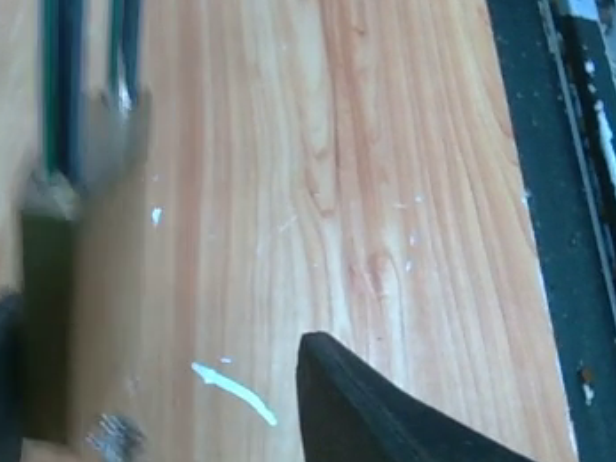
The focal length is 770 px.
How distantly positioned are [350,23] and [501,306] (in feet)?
0.428

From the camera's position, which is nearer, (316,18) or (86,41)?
(86,41)

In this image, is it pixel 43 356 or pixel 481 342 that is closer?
pixel 43 356

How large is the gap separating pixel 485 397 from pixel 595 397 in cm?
3.9

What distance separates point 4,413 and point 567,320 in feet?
0.747

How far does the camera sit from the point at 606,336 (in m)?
0.289

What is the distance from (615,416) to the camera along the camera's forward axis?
27.7cm

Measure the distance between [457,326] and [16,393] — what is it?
19.3 cm

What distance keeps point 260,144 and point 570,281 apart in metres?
0.123

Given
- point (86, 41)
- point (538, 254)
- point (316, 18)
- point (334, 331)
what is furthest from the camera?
point (316, 18)

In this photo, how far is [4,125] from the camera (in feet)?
0.953

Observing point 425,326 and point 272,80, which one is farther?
point 272,80

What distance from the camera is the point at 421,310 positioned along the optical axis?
10.99 inches

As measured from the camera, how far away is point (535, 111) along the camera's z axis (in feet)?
1.080

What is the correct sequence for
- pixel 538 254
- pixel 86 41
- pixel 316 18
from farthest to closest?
pixel 316 18 > pixel 538 254 > pixel 86 41

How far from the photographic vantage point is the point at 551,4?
0.354m

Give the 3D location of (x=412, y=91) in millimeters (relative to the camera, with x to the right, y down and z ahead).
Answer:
(39, -55, 317)

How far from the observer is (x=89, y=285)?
4.45 inches

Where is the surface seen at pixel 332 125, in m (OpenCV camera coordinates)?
(0.008, -0.041, 0.307)

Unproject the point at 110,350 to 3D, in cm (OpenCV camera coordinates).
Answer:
(-3.5, 2.1, 13.1)

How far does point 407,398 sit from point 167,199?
7.68 inches

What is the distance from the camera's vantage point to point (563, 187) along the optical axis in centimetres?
31.5

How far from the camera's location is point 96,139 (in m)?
0.110
